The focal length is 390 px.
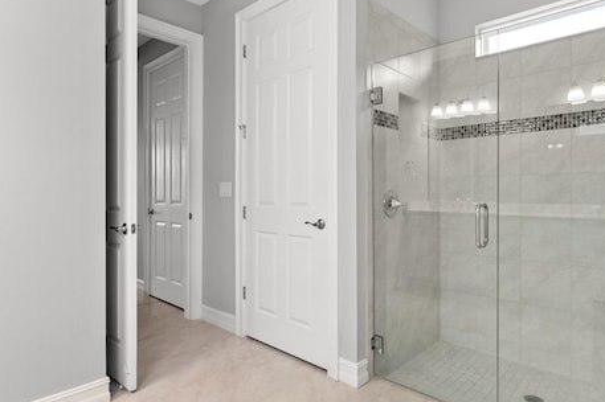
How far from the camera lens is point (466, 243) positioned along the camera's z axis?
2.09 meters

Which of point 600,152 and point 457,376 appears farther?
point 457,376

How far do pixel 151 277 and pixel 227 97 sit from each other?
2.20m

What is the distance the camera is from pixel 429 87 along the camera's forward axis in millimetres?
2184

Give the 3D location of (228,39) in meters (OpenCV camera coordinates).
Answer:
(-0.57, -1.27, 3.08)

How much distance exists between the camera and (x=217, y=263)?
323 cm

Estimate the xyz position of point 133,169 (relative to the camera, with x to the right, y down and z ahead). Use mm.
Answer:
(-886, -165, 2109)

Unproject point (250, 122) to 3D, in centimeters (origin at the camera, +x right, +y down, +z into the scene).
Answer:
(-37, -58, 290)

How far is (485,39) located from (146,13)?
2485 mm

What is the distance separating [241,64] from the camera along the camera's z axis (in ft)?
9.67

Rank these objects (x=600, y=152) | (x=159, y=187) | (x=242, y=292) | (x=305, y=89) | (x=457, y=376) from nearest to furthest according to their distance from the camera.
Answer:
(x=600, y=152) → (x=457, y=376) → (x=305, y=89) → (x=242, y=292) → (x=159, y=187)

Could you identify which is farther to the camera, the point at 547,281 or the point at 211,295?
the point at 211,295

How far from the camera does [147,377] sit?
7.69ft

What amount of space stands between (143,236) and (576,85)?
413cm

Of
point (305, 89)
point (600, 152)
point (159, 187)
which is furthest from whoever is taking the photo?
point (159, 187)

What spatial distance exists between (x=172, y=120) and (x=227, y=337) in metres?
2.11

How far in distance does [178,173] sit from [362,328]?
92.7 inches

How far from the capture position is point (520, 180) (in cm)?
189

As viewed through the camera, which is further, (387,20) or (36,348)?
(387,20)

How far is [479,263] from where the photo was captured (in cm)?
204

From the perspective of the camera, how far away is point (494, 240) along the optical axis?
6.38 feet

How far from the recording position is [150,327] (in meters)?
3.23

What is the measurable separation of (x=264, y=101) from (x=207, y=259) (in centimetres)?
144
